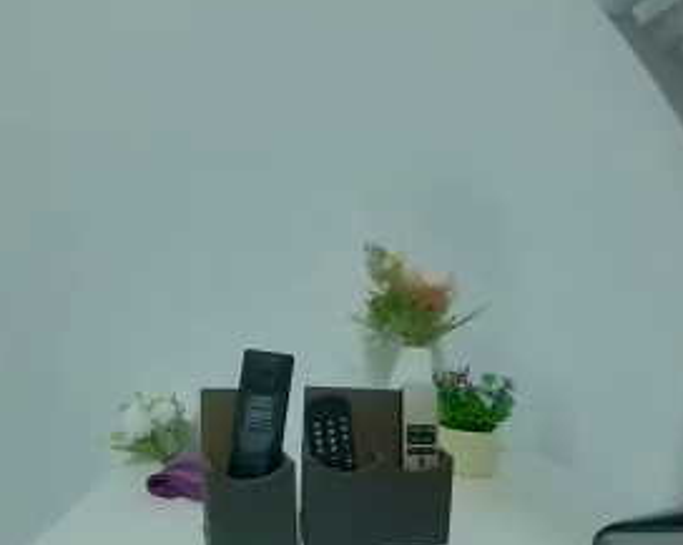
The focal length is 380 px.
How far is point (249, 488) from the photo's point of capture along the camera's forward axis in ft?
0.959

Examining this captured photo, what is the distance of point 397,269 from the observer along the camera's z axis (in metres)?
0.576

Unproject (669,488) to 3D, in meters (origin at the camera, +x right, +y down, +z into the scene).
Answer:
(0.972, 0.565, 0.740)

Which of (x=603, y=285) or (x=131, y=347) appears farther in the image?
(x=603, y=285)

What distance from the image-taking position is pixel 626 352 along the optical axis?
0.773 m

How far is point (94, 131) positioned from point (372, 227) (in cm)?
56.7

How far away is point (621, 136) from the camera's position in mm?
864

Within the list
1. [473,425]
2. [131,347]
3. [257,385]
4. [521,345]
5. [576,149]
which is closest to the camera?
[257,385]

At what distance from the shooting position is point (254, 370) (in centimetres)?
35.4

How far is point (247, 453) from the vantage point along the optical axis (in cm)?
32.5

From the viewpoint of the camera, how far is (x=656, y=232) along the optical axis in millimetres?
840

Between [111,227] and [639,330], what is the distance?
118.2 cm

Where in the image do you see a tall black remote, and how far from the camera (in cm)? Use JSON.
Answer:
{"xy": [259, 415], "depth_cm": 33.9}

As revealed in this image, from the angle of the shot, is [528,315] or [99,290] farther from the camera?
[528,315]

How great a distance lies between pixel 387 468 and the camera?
13.29 inches

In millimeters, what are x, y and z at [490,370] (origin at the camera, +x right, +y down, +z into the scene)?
(306, 189, 720)

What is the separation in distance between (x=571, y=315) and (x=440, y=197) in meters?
0.391

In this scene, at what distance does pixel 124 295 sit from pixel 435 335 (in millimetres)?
546
